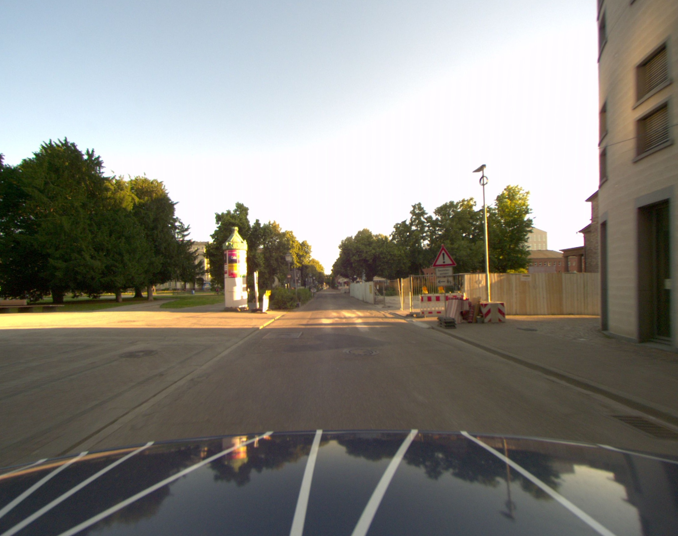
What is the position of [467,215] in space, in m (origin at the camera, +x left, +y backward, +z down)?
(-21.02, -49.01, -8.43)

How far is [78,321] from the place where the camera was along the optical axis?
12.5 m

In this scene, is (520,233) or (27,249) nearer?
(27,249)

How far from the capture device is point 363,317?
47.1 ft

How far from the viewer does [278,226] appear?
57753mm

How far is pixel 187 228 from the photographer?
109 feet

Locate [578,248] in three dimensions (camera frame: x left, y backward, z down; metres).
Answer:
(-54.35, -69.20, -4.11)

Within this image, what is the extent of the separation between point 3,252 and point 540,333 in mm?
35950

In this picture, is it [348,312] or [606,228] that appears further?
[348,312]

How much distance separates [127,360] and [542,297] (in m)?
16.6

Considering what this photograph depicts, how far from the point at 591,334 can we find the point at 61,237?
3193 centimetres

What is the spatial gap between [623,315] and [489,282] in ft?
21.7

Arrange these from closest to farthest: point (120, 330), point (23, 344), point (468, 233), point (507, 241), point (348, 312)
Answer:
1. point (23, 344)
2. point (120, 330)
3. point (348, 312)
4. point (468, 233)
5. point (507, 241)

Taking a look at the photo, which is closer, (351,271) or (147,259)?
(147,259)

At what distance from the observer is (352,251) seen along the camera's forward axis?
45.4 metres

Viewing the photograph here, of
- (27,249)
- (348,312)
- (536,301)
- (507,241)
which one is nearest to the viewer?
(536,301)

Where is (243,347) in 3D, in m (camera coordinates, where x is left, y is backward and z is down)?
(2.71, -7.55, 2.23)

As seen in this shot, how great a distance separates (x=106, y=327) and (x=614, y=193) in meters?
17.2

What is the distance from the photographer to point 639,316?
265 inches

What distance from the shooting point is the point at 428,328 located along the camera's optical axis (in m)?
11.0

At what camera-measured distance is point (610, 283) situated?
25.6ft

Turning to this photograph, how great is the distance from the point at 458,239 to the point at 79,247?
4682 cm

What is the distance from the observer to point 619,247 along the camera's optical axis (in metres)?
7.47
